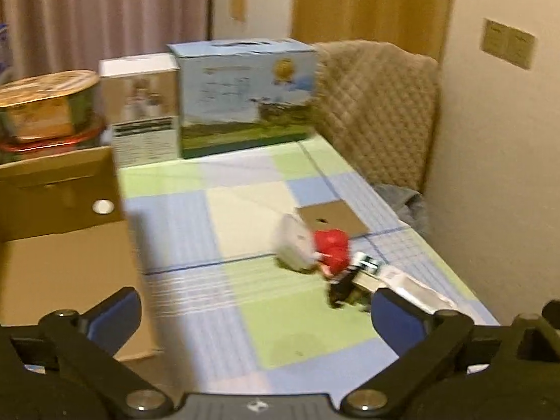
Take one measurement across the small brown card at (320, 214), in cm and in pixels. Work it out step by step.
Actual size ≈ 10.5 cm
Edges: (296, 210), (362, 221)
Size in the image = √((362 - 296)² + (221 - 210)²) = 67 px
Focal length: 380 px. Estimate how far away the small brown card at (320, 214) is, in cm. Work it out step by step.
Distance from the camera = focal length · actual size / size in the image = 380 · 10.5 / 67 = 59.6 cm
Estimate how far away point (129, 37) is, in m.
1.418
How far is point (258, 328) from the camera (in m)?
0.418
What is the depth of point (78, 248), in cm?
49.8
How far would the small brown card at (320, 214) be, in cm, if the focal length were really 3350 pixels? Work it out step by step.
Distance from the camera = focal length · actual size / size in the image = 3350 · 10.5 / 67 = 525.0 cm
